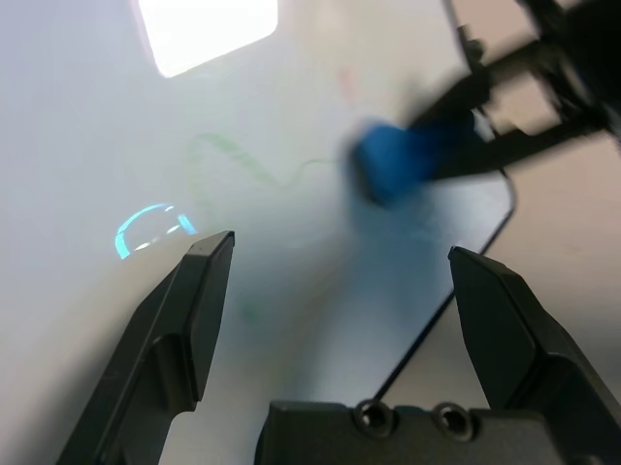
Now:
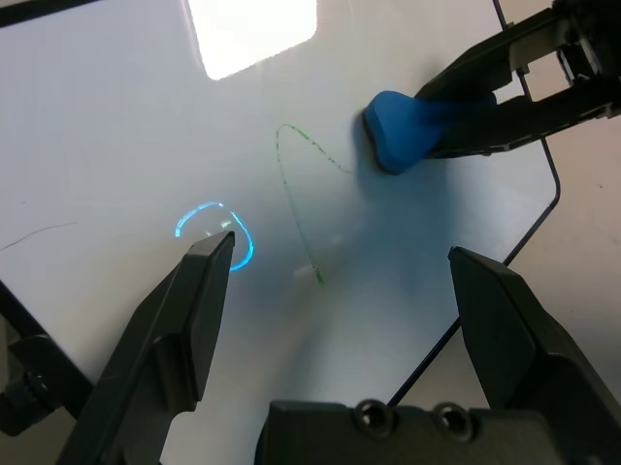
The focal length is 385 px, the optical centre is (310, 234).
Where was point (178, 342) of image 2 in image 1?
on the gripper
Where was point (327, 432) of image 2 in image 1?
on the gripper
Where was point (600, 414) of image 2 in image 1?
on the gripper
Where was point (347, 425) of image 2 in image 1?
on the gripper
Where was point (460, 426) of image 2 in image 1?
on the gripper
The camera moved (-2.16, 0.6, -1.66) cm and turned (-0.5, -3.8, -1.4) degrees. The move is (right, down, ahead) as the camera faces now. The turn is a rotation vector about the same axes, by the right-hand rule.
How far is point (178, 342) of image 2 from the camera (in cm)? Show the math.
In image 1: it moves with the camera, so can't triangulate
Depth by eye ≈ 7.8 cm
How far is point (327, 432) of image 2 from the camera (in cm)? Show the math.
In image 1: it moves with the camera, so can't triangulate
Depth by eye ≈ 5.8 cm
